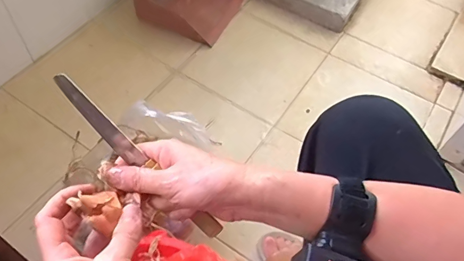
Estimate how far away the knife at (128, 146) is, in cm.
35.4
